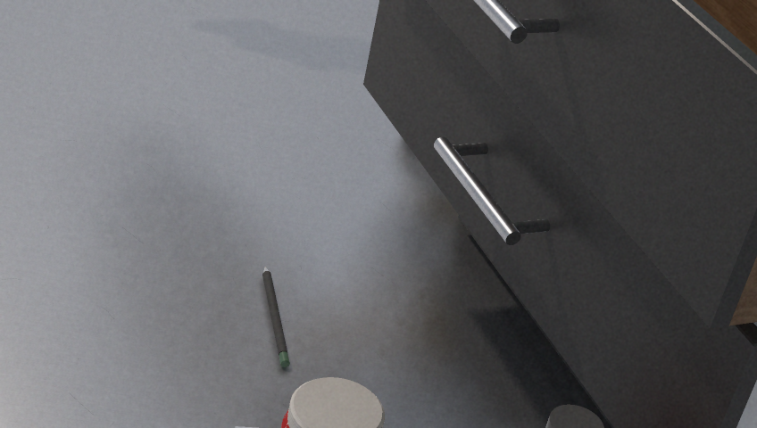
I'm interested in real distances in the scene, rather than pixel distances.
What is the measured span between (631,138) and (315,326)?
0.453m

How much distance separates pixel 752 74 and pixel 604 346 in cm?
25.1

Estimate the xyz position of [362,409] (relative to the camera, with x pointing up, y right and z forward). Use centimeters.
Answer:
(-12.2, -1.0, 89.5)

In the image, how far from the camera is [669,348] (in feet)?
2.670

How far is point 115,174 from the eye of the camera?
129.2 centimetres

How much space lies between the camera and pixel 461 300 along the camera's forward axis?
1.226 metres

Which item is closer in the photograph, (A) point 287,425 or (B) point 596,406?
(A) point 287,425

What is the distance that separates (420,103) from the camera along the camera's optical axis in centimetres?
108.0

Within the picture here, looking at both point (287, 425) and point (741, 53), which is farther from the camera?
point (287, 425)

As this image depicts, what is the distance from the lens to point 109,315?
112.9 cm

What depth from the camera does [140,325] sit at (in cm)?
112.4

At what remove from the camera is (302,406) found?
88.7cm

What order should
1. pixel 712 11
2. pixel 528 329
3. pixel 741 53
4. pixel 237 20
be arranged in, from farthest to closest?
pixel 237 20 → pixel 528 329 → pixel 712 11 → pixel 741 53

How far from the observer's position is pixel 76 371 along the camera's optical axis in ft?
3.506

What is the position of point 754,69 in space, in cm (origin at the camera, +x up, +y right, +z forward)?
(6.8, 17.8, 67.6)

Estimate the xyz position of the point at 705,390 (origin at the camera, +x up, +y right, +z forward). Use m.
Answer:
(-0.097, 0.180, 0.787)

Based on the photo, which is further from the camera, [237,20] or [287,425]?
[237,20]

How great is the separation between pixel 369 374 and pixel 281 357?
0.231 ft

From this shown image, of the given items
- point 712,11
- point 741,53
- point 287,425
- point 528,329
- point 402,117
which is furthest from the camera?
point 528,329

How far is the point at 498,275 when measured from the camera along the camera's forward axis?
4.156ft

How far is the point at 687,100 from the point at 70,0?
97.7cm

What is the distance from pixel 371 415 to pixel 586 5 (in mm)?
285

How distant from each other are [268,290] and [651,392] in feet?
1.405
